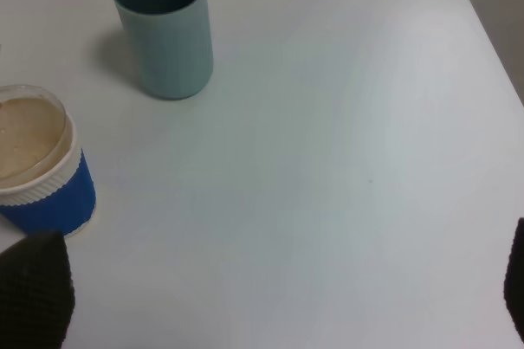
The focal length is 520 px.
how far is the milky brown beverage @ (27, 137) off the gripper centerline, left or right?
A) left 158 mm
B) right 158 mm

A

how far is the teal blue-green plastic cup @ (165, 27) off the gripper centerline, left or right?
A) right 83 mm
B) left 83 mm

B

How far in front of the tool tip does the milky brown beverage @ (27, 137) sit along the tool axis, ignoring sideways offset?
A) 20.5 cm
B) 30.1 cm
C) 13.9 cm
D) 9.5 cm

A

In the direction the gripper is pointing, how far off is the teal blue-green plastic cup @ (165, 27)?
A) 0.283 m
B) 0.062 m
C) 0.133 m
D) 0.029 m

A

